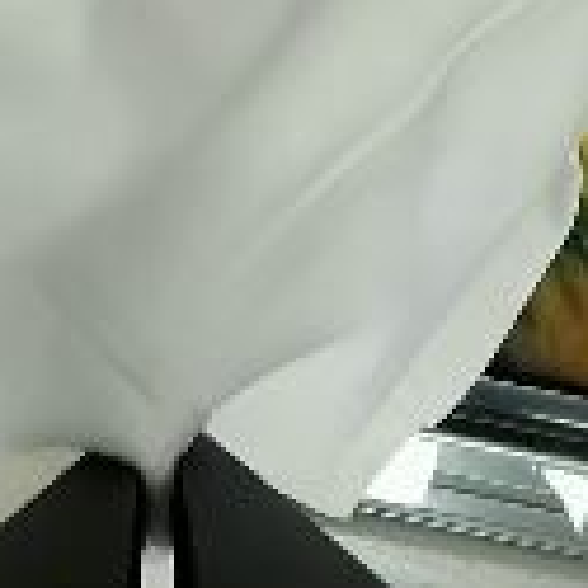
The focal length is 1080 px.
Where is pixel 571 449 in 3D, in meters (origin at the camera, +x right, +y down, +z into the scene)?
(0.097, 0.055, 0.397)

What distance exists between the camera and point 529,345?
1.241ft

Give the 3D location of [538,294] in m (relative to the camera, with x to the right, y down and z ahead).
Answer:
(0.080, 0.000, 0.371)

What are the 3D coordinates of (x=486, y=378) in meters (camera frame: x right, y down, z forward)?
(0.067, 0.030, 0.387)

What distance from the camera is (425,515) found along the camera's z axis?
1.336ft

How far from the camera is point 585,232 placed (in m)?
0.361

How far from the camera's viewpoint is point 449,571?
0.416 metres

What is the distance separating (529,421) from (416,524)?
57mm

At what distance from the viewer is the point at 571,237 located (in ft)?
1.186

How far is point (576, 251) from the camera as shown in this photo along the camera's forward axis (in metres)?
0.364

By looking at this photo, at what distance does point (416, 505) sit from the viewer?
40.6 centimetres

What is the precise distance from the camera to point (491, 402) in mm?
391

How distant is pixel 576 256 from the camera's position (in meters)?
0.364
